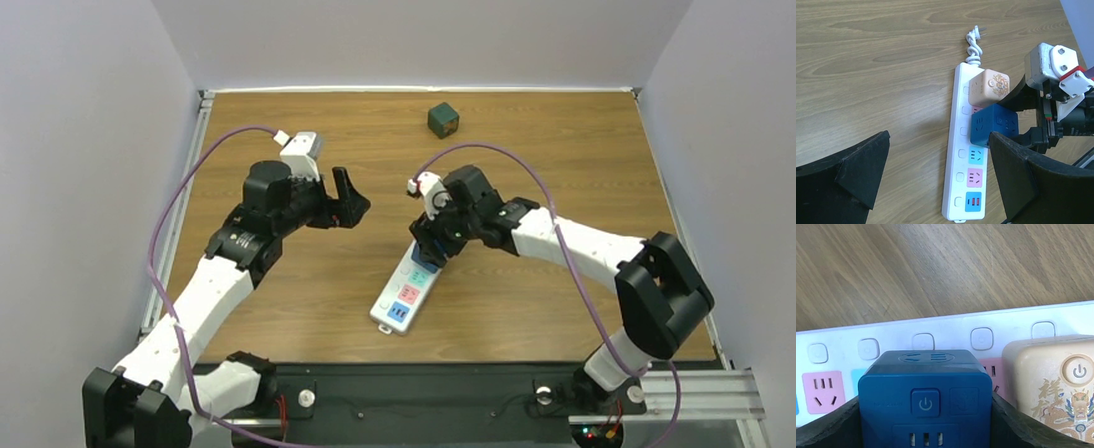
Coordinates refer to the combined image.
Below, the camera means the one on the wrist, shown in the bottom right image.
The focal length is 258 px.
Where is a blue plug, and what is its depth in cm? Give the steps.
Pixel: (924, 427)
Endpoints: (862, 421), (989, 419)
Size in the image = √((989 - 862)² + (421 - 419)²) = 127 px
True size ≈ 5.7 cm
Depth = focal length · true size / size in the image = 258 · 5.7 / 127 = 11.6 cm
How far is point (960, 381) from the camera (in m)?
0.111
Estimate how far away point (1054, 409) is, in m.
0.119
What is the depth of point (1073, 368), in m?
0.115
